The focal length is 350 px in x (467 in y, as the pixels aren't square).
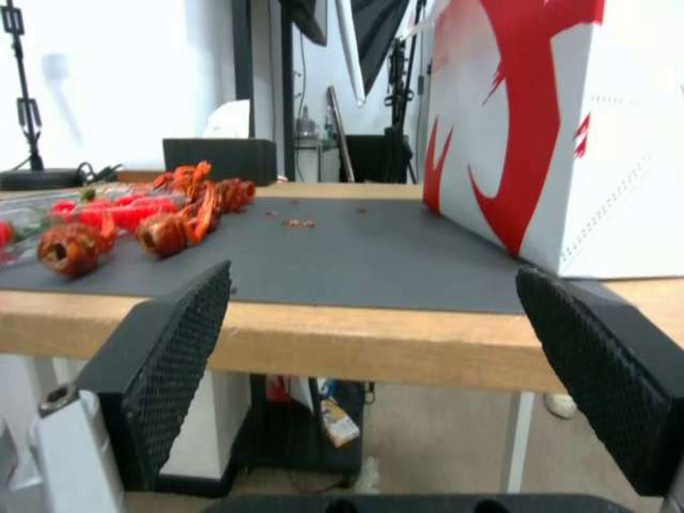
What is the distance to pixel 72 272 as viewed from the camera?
24.8cm

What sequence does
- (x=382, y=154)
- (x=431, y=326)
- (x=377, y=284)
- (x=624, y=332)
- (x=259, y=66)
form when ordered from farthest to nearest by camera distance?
(x=382, y=154) → (x=259, y=66) → (x=377, y=284) → (x=431, y=326) → (x=624, y=332)

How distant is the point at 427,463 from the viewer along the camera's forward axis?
3.937 ft

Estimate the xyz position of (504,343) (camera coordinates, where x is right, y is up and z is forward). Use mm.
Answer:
(85, -34, 182)

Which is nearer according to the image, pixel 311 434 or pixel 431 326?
pixel 431 326

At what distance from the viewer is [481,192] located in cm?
34.2

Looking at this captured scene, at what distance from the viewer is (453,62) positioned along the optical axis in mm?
390

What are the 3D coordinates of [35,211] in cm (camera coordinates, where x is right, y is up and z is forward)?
(-29.6, 3.2, 32.9)

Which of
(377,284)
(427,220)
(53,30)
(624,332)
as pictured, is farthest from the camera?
(53,30)

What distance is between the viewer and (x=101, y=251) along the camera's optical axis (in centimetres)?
27.7

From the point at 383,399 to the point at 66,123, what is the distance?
129.1cm

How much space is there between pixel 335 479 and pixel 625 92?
1.117 meters

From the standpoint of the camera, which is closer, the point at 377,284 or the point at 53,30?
the point at 377,284

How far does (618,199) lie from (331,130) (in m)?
2.592

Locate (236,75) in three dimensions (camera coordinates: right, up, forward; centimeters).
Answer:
(-30.0, 38.1, 96.6)

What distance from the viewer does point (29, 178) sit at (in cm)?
71.1

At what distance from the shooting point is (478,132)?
0.338 metres

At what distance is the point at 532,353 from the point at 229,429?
115.7cm

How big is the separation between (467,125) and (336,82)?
8.560ft

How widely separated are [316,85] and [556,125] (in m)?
2.750

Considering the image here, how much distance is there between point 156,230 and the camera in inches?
11.43

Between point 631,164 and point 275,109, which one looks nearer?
point 631,164

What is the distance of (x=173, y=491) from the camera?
111.2 centimetres
